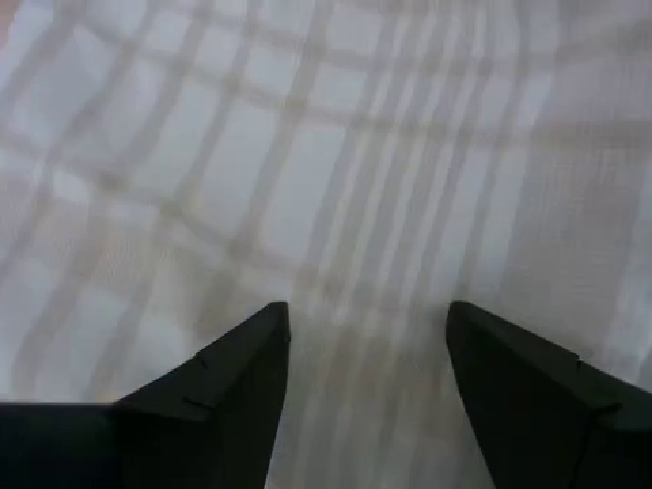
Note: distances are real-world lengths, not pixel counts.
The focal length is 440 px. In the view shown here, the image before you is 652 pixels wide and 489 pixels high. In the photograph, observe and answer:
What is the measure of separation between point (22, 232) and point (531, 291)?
14.4 centimetres

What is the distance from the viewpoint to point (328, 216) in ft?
0.401

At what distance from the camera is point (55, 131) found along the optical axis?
0.133m

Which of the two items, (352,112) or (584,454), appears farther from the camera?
(352,112)

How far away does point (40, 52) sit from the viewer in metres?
0.139

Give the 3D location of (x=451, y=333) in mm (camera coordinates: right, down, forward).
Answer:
(29, 21, 103)

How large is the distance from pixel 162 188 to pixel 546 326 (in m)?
0.109

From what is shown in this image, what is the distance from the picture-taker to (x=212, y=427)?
56 mm

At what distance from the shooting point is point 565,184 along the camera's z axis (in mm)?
111

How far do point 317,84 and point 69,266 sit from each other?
0.090 metres

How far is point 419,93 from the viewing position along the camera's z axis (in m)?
0.125

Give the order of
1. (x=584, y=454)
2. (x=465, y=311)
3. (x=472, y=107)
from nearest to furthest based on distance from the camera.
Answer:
(x=584, y=454) → (x=465, y=311) → (x=472, y=107)

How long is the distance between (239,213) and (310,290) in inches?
1.16

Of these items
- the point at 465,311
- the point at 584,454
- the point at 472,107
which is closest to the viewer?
the point at 584,454

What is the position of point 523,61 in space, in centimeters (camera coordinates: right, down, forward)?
(5.4, -5.0, 12.2)

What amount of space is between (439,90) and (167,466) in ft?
0.375

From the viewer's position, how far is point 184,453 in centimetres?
4.8

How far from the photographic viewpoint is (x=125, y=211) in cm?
12.7

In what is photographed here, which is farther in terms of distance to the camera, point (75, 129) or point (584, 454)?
point (75, 129)

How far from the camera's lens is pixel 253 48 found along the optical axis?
0.134 m

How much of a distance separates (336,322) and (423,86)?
0.070 metres

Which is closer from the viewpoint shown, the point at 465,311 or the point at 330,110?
the point at 465,311

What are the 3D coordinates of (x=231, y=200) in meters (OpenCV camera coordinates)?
(-0.027, -0.013, 0.125)
